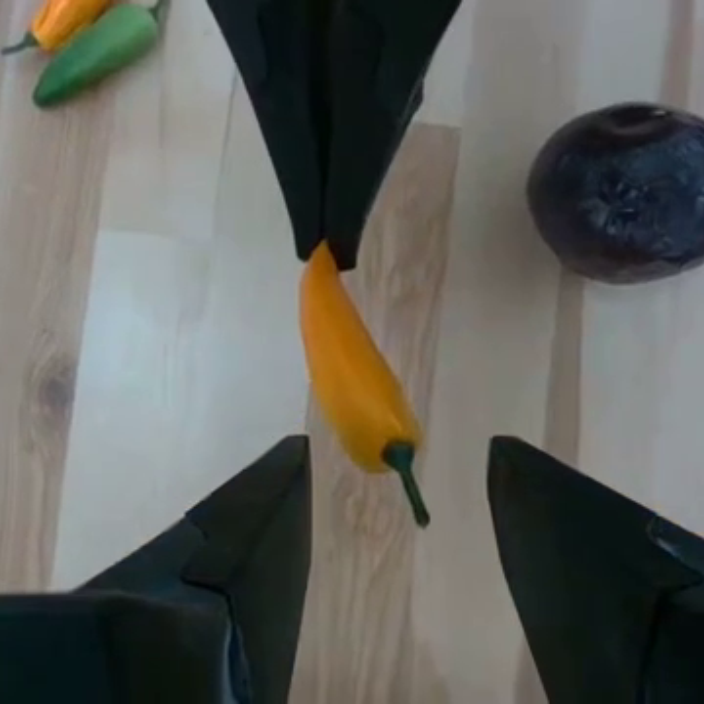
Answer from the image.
1. Sideways and up-down adjustment to point the claw at the dark purple round located at (x=638, y=169)?
A) 7.9 cm left; 4.4 cm up B) 7.9 cm right; 4.4 cm up C) 7.9 cm right; 4.4 cm down D) 7.9 cm left; 4.4 cm down
B)
2. How far must I push the gripper forward so the fingertips line up with the dark green pepper located at (x=122, y=36)?
A) 16.1 cm B) 25.2 cm
A)
3. how far is the dark green pepper located at (x=122, y=36) off the gripper centerline, left or right?
A) 9.2 cm left B) 9.2 cm right
A)
4. Advance the TCP 19 cm along its approach direction: would it remain short of the dark purple round located at (x=638, y=169)?
A) Yes B) No
B)
